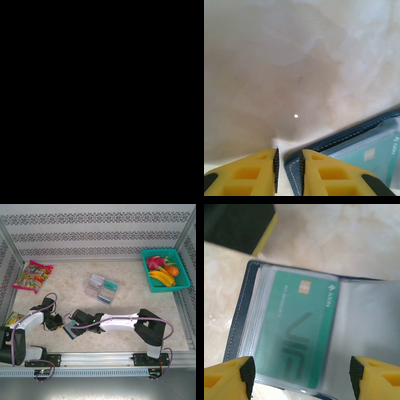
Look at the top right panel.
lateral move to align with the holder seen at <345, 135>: Right: 4 cm.
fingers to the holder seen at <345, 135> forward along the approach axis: 2 cm.
